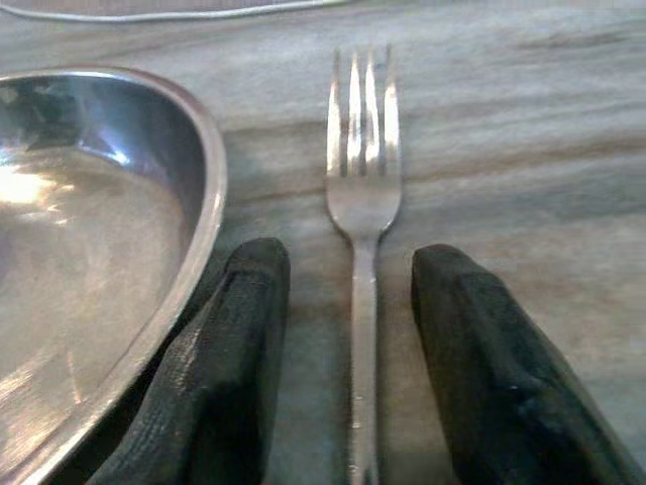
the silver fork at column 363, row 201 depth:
0.118 metres
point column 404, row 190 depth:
0.120 metres
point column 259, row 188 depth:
0.127 metres
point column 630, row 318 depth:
0.088 metres
